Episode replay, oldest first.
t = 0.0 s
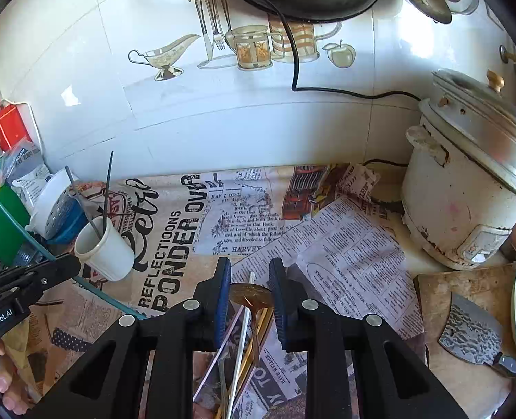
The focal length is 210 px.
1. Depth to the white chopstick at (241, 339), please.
9.3 inches.
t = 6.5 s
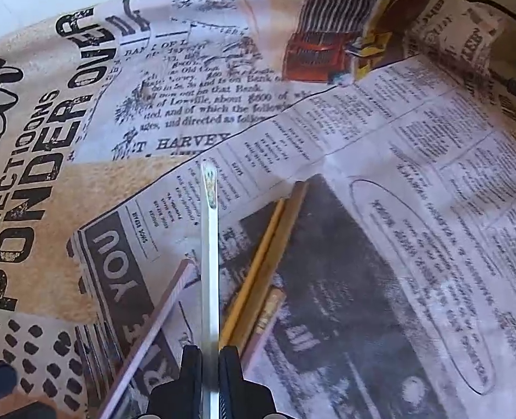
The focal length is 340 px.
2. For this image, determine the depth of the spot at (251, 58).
10.1 inches.
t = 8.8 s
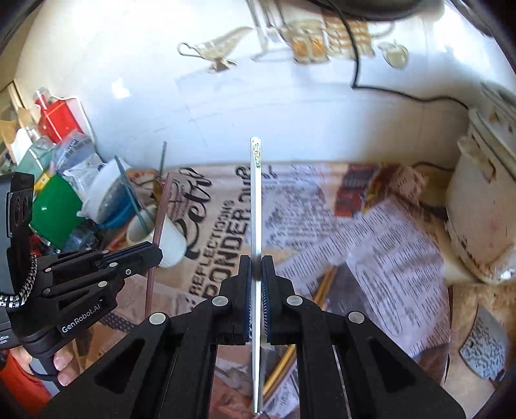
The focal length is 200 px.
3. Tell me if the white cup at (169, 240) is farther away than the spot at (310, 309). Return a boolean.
True
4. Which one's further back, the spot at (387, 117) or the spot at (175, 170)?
The spot at (175, 170).
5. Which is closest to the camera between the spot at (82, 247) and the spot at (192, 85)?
The spot at (192, 85).
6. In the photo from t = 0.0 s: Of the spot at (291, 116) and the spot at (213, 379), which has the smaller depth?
The spot at (213, 379).
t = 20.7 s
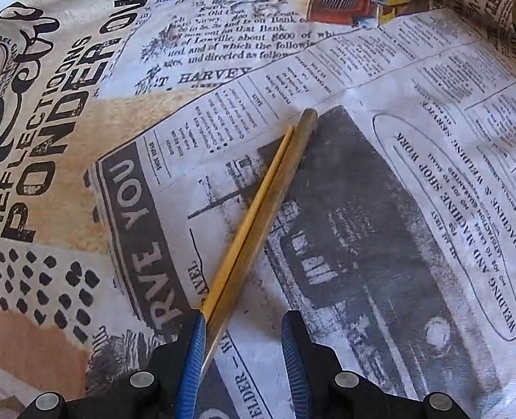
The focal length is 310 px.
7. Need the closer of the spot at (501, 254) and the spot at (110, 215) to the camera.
The spot at (501, 254).
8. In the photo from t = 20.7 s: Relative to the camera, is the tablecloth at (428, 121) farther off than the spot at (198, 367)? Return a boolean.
True
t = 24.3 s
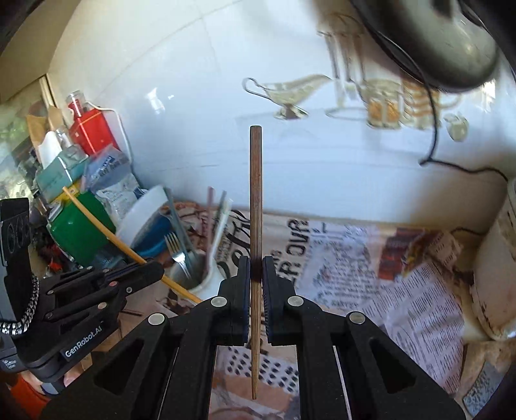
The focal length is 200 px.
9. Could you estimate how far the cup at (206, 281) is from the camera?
11.7 inches.
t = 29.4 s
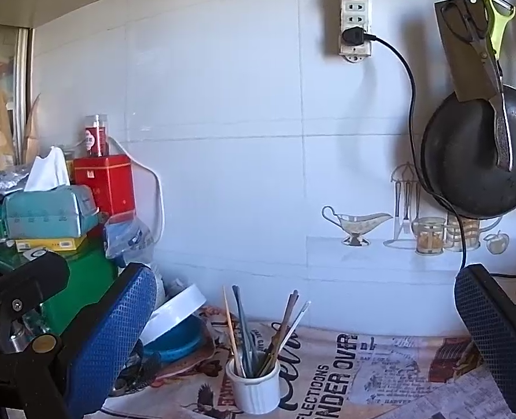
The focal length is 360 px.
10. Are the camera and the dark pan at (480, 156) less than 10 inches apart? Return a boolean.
False
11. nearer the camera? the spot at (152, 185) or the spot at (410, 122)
The spot at (410, 122).
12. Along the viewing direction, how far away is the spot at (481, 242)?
23.0 inches.
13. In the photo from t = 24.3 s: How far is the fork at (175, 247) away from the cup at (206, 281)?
3.7 inches.
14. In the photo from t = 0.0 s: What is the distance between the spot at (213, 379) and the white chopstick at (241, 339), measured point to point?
2.7 inches.
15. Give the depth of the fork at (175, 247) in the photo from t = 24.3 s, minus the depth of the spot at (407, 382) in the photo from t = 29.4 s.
-10.0 inches.
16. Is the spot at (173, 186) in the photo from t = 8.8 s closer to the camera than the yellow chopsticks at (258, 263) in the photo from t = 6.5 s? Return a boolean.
False
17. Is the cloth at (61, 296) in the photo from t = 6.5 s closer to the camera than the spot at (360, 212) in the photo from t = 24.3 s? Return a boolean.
True
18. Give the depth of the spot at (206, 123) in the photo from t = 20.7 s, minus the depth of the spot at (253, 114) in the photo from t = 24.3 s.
-5.1 inches.
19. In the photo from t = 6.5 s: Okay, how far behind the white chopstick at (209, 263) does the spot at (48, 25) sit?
4.3 inches.
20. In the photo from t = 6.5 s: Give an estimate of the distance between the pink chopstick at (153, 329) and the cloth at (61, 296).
2.5 inches.
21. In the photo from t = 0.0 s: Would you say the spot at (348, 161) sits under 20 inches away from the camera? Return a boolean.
True
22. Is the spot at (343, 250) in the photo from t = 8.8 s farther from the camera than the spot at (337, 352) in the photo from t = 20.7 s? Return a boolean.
True
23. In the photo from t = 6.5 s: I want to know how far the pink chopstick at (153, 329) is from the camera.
5.9 inches.
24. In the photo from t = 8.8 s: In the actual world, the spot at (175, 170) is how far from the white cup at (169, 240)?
7.7 inches.
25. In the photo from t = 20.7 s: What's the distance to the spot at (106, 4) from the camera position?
10.2 inches.
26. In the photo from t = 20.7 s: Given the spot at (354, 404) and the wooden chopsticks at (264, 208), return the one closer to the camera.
The spot at (354, 404).
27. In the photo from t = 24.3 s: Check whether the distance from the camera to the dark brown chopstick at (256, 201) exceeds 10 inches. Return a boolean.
False
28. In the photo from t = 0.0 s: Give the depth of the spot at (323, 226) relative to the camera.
13.9 inches.
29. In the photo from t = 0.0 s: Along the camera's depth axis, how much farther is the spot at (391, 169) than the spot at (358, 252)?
2.5 inches.
